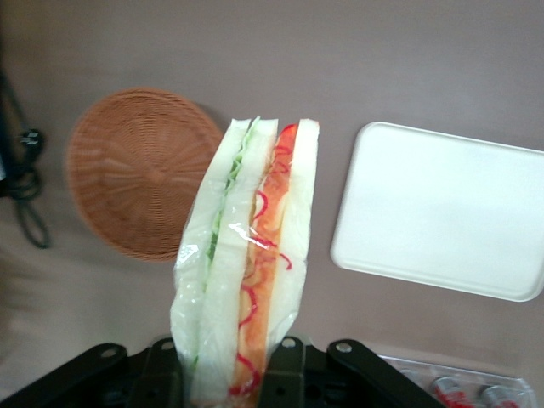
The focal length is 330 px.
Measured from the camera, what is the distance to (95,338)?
69.6 cm

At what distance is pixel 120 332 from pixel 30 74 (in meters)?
0.521

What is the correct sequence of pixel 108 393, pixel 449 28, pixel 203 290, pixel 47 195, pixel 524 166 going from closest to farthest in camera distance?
pixel 108 393, pixel 203 290, pixel 449 28, pixel 524 166, pixel 47 195

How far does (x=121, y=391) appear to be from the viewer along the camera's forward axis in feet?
0.283

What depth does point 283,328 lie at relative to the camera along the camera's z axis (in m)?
0.122

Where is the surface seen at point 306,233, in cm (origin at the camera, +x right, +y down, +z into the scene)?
(1.3, 1.0, 13.7)

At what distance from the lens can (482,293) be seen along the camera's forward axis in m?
0.600

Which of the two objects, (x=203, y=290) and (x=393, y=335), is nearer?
(x=203, y=290)

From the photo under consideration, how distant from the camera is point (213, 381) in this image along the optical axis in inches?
4.34

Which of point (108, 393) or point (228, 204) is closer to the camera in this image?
point (108, 393)

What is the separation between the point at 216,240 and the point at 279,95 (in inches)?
18.69

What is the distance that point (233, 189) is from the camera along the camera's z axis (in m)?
0.141

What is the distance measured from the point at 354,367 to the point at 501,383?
2.395ft

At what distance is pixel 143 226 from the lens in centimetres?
61.3

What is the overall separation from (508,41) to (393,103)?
190 millimetres

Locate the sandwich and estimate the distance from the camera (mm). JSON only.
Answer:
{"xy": [241, 272], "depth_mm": 122}

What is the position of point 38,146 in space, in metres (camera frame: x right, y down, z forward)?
(-0.425, -0.112, 0.591)

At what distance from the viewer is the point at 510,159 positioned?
0.544 metres
